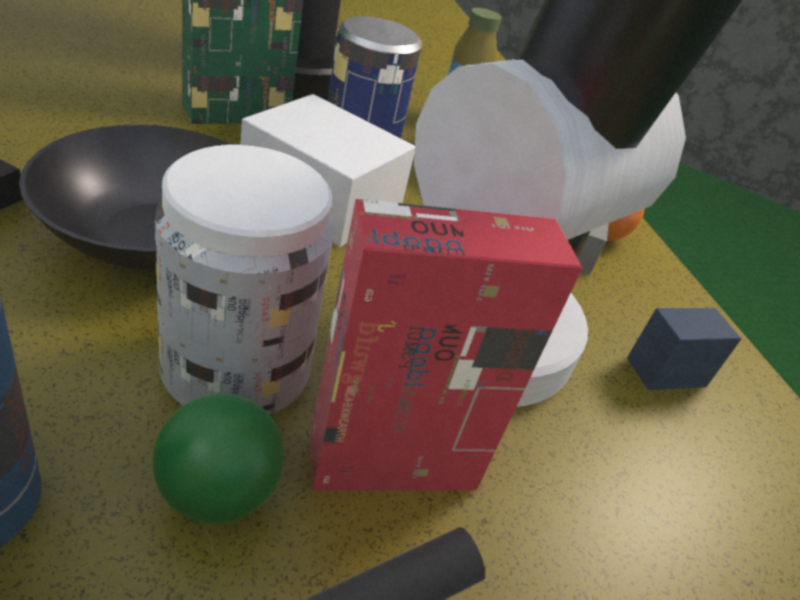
Question: distance between the block at (682,348) and the box at (433,343)? A rough figure will do.
Answer: About 0.23 m

Question: Please work out how wide the block at (682,348) is. A rough figure will do.
Answer: About 0.06 m

Question: How far should the jaws open to grab the ball? A rough figure will do.
Answer: About 0.06 m

Question: Estimate the distance from the camera to the block at (682,348). A rough figure will do.
Answer: About 0.44 m

Question: Compute the norm of the vector from the ball at (218,458) to the can at (375,71). A rough figure will do.
Answer: About 0.39 m

